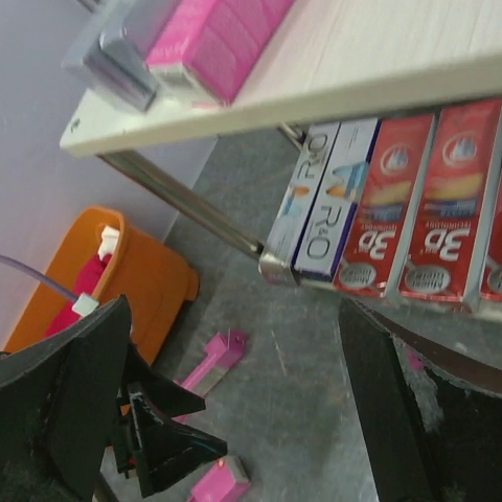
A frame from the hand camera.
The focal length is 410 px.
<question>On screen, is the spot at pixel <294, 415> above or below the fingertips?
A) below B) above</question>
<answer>A) below</answer>
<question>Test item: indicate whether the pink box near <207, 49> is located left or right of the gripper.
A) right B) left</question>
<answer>B) left</answer>
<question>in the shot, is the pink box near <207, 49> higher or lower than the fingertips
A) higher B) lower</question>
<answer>A) higher</answer>
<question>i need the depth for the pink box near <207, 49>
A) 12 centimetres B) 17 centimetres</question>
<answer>B) 17 centimetres</answer>
